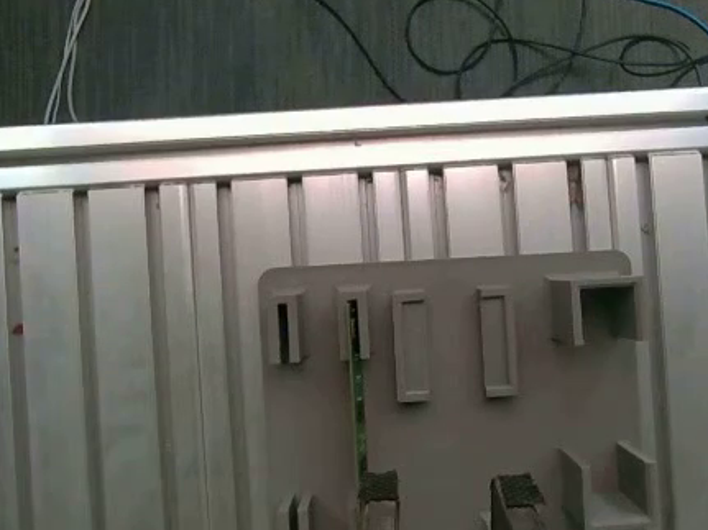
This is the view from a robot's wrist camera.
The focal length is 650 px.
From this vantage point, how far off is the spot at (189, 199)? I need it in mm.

The depth is 374 millimeters.

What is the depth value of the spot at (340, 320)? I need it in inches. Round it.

It's about 14 inches away.

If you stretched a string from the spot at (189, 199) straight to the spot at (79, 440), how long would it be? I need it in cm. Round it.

They're about 15 centimeters apart.

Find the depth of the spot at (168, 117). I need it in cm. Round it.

About 121 centimeters from the camera.

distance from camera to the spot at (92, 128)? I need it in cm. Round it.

Close to 37 centimeters.

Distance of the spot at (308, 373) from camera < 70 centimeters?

yep

